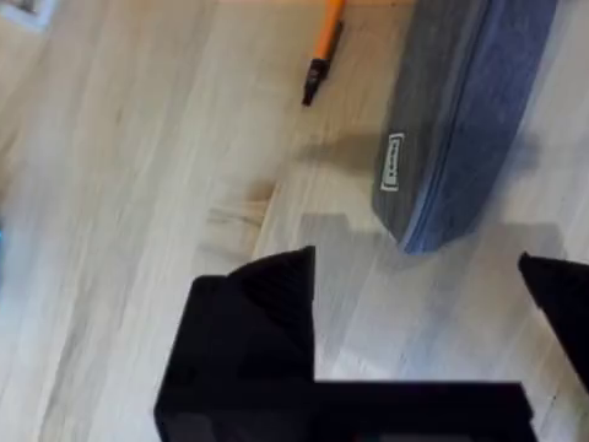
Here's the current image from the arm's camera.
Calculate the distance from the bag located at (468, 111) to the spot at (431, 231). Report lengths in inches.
From the bag located at (468, 111) to the spot at (431, 231) it is 2.9 in.

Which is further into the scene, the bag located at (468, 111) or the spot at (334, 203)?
In this photo, of the bag located at (468, 111) and the spot at (334, 203), the more distant one is the spot at (334, 203).

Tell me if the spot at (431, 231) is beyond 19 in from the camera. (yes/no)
no

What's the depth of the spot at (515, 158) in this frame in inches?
The camera sees the spot at (515, 158) at a depth of 12.1 in.

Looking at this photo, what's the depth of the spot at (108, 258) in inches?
Along the camera's viewing axis, the spot at (108, 258) is 15.3 in out.

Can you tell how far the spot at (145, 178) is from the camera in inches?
From the viewpoint of this photo, the spot at (145, 178) is 14.7 in away.

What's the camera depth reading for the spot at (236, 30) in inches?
The spot at (236, 30) is at a depth of 13.6 in.

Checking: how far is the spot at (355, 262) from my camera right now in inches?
The camera is separated from the spot at (355, 262) by 13.4 in.

